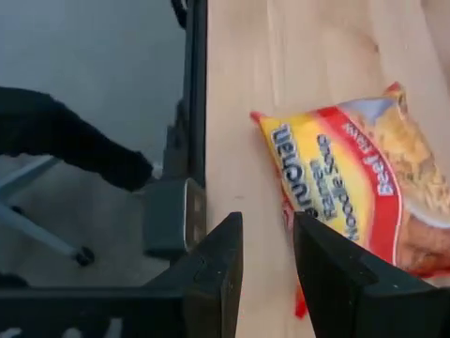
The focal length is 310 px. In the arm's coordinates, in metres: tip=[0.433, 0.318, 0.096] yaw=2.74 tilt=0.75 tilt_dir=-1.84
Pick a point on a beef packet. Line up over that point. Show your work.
Beef packet: at (376, 178)
Spot straight below the gripper: (277, 255)
Error right in the image ~ 0.061 m
Error up in the image ~ 0.039 m
Image right, in the arm's axes = (cos(yaw), sin(yaw)) = (cos(2.74), sin(2.74)) = (-0.920, 0.391)
Image up, in the arm's axes = (-sin(yaw), cos(yaw)) = (-0.391, -0.920)
Move = error right * image right + error up * image up = 0.061 * (-0.920, 0.391) + 0.039 * (-0.391, -0.920) = (-0.071, -0.012) m
Target = tip + move = (0.433, 0.318) + (-0.071, -0.012) = (0.362, 0.306) m
Distance to move = sqrt((-0.071)**2 + (-0.012)**2) = 0.072 m
Lined up to begin with (within 0.02 m)? 0.072 >= 0.02, so no
